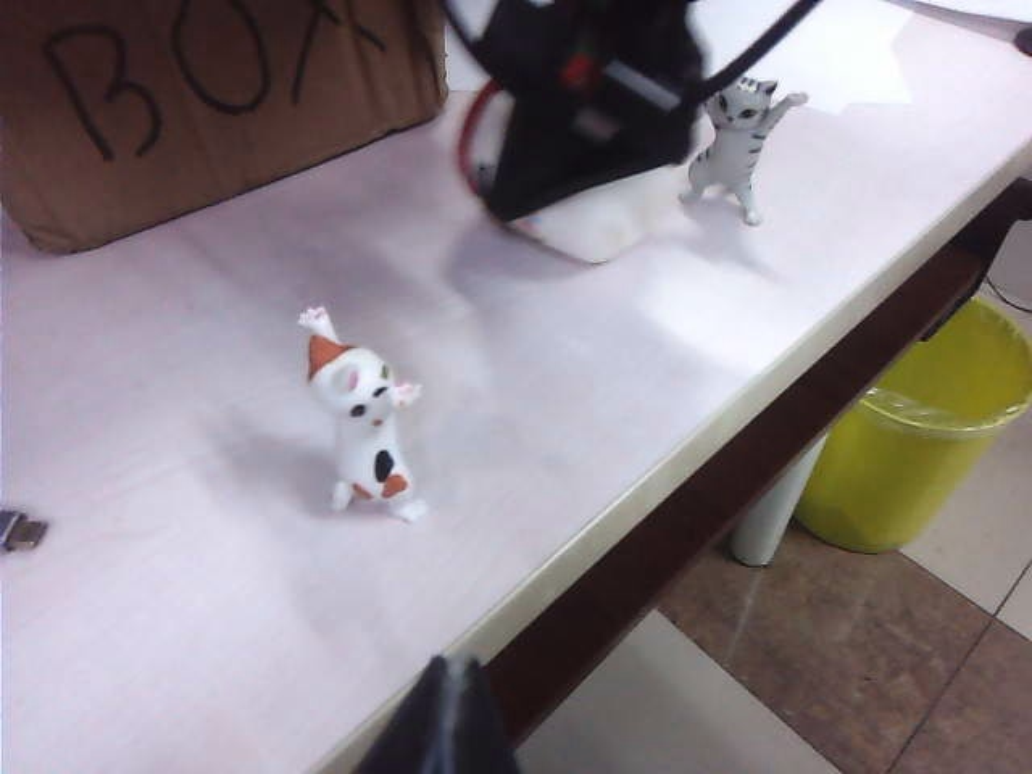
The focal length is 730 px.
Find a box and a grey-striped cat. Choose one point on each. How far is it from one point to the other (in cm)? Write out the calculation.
Box: at (195, 97), depth ≈ 28.3 cm
Grey-striped cat: at (737, 136), depth ≈ 27.2 cm
Gap in the image plane ≈ 20.6 cm
Depth gap = 28.3 - 27.2 = 1.1 cm
Straight-line distance = √(gap in the image plane² + depth gap²) = √(20.6² + 1.1²) = 20.6 cm
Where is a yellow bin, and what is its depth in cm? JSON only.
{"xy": [919, 426], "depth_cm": 82.8}
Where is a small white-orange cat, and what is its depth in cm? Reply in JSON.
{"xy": [363, 420], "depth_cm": 18.0}
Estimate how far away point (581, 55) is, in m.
0.172
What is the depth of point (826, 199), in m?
0.298
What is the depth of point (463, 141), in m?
0.257
